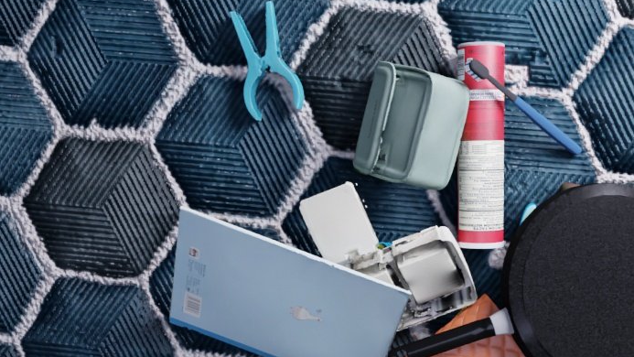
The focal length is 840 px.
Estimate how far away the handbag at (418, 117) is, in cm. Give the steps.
Edge pixels: (419, 68), (391, 182)
Real span parallel to the image plane ≈ 12.4 cm
Span in the image = sqrt((419 - 391)^2 + (182 - 68)^2) = 117 px
Distance from the camera = focal length * real span / span in the image = 840 * 12.4 / 117 = 89.0 cm
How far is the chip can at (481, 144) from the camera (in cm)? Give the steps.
Edge pixels: (481, 42), (481, 249)
Real span parallel to the image plane ≈ 22.2 cm
Span in the image = 249 - 42 = 207 px
Distance from the camera = focal length * real span / span in the image = 840 * 22.2 / 207 = 90.1 cm
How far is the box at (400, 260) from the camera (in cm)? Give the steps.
Edge pixels: (331, 188), (457, 310)
Real span parallel to the image plane ≈ 18.6 cm
Span in the image = sqrt((457 - 331)^2 + (310 - 188)^2) = 175 px
Distance from the camera = focal length * real span / span in the image = 840 * 18.6 / 175 = 89.3 cm
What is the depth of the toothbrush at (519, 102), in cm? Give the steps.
Edge pixels: (465, 58), (577, 154)
Real span parallel to the image plane ≈ 15.5 cm
Span in the image = sqrt((577 - 465)^2 + (154 - 58)^2) = 148 px
Distance from the camera = focal length * real span / span in the image = 840 * 15.5 / 148 = 88.0 cm
